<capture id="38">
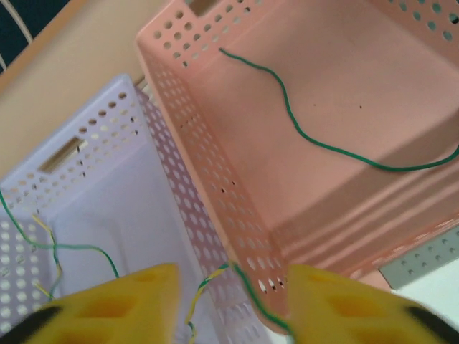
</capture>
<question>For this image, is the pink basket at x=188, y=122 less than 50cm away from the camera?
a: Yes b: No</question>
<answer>a</answer>
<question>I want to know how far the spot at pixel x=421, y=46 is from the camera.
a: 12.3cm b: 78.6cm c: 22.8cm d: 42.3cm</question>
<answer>c</answer>
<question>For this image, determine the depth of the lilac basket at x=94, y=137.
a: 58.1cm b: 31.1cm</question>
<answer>b</answer>
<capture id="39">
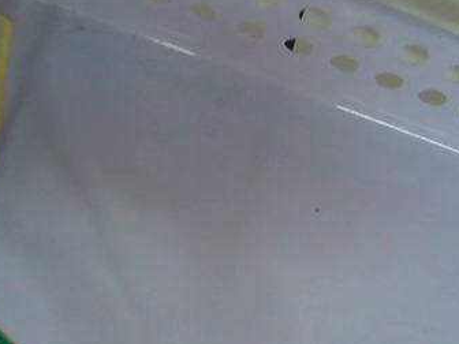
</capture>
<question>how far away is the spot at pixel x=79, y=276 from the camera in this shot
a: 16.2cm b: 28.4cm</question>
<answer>a</answer>
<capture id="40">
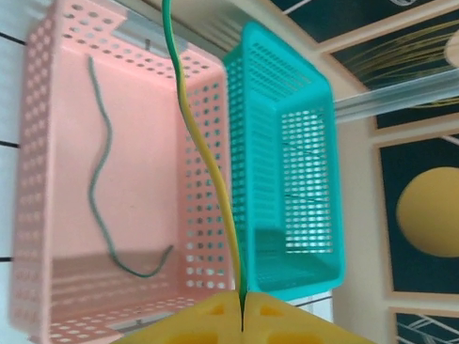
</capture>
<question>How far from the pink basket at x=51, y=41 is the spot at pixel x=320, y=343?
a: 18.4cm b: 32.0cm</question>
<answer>b</answer>
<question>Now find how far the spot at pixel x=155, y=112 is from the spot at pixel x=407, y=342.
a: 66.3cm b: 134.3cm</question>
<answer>a</answer>
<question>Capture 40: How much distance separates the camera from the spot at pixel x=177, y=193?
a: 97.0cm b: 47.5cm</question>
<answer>b</answer>
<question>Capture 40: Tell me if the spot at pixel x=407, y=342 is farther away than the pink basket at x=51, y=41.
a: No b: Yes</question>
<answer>b</answer>
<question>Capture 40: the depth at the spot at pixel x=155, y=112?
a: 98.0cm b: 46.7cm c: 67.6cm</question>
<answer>b</answer>
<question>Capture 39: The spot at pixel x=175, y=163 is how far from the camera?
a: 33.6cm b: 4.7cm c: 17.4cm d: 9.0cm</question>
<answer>c</answer>
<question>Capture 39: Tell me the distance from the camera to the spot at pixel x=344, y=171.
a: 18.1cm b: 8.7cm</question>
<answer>a</answer>
